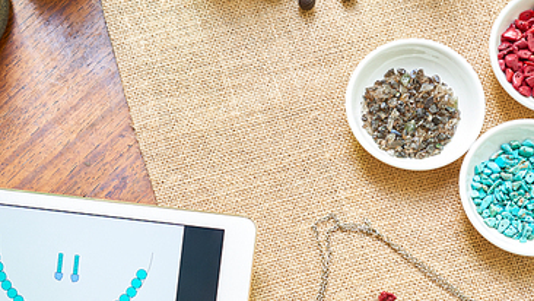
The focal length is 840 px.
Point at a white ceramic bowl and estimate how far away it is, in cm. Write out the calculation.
Location: (429, 66)
Edge pixels: (355, 70), (482, 120)
Size in the image = √((482 − 355)² + (120 − 70)²) = 136 px
Actual size ≈ 9.7 cm
Depth = focal length × actual size ÷ size in the image = 840 × 9.7 ÷ 136 = 59.9 cm
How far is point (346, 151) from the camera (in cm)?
59.1
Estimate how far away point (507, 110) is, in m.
0.596
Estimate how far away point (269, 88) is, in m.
0.594
